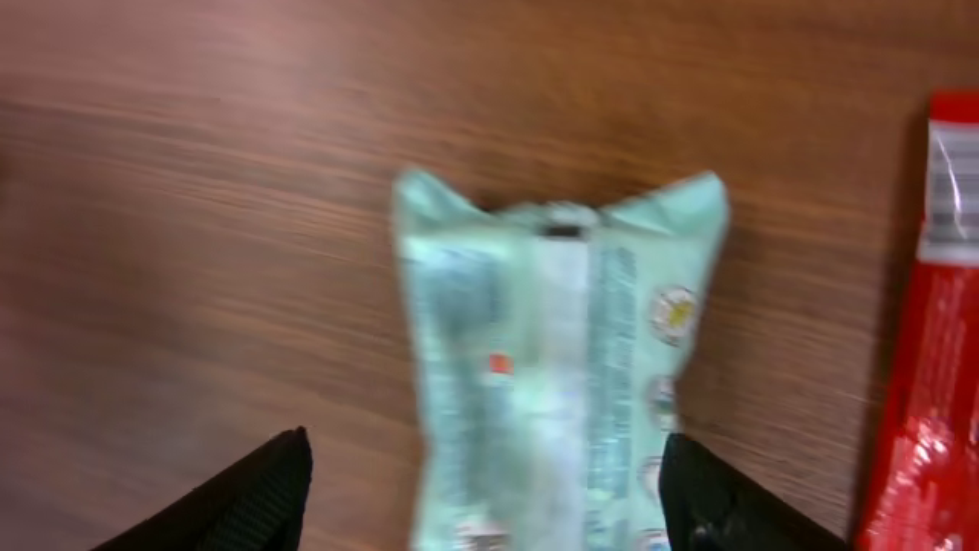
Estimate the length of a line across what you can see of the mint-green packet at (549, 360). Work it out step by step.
True size ≈ 6.5 cm
Edges: (415, 360), (684, 360)
Size in the image = 684 - 415 = 269 px
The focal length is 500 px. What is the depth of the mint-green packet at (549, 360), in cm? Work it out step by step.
Depth = focal length × true size / size in the image = 500 × 6.5 / 269 = 12.1 cm
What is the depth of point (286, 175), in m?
0.161
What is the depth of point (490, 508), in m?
0.129
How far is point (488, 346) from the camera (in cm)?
12.3
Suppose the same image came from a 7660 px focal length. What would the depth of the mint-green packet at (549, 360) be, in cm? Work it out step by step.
Depth = focal length × true size / size in the image = 7660 × 6.5 / 269 = 185.1 cm
